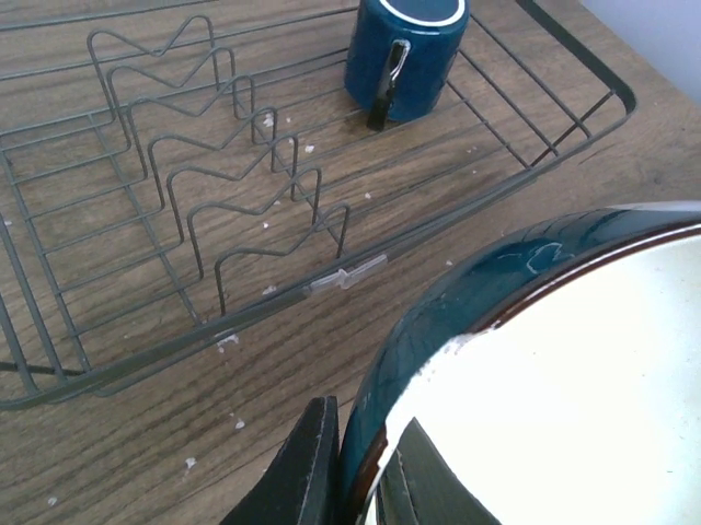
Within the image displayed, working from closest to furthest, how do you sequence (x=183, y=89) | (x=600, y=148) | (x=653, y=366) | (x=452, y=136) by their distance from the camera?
1. (x=653, y=366)
2. (x=183, y=89)
3. (x=452, y=136)
4. (x=600, y=148)

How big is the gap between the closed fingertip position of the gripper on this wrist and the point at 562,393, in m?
0.053

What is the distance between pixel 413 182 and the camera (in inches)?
14.72

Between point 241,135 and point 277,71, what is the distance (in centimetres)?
8.8

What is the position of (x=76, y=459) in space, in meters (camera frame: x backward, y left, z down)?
(-0.233, 0.153, 0.106)

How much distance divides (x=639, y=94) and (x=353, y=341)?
477 mm

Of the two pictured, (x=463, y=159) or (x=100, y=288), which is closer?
(x=100, y=288)

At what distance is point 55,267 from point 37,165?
0.088 metres

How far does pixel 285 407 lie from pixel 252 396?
2.2 cm

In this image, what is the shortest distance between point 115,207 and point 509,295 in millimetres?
313

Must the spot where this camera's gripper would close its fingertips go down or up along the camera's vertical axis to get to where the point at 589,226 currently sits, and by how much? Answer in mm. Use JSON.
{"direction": "up", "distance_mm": 42}

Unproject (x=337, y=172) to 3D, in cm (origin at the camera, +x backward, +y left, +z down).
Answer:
(-36.2, 1.4, -7.9)

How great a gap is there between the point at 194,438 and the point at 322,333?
10.1 centimetres

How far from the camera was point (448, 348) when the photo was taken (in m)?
0.069

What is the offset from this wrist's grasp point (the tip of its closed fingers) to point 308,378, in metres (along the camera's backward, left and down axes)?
(-0.183, 0.031, 0.039)

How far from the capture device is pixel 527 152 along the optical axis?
42.2 cm

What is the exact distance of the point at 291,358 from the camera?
0.283m

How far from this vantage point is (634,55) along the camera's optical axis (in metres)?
0.547

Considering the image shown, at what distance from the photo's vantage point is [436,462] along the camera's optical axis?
0.065 meters

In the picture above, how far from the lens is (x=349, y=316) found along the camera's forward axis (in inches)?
11.99

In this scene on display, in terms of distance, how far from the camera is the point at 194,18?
41.5 centimetres

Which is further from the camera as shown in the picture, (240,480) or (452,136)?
(452,136)

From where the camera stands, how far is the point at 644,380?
4.14 inches

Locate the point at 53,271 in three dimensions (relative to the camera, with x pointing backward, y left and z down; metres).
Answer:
(-0.277, 0.197, 0.004)

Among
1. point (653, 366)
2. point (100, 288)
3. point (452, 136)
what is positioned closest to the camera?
point (653, 366)

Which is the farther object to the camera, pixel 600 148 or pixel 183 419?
pixel 600 148

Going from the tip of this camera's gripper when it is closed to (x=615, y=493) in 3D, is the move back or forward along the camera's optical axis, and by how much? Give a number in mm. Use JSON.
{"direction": "forward", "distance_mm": 19}
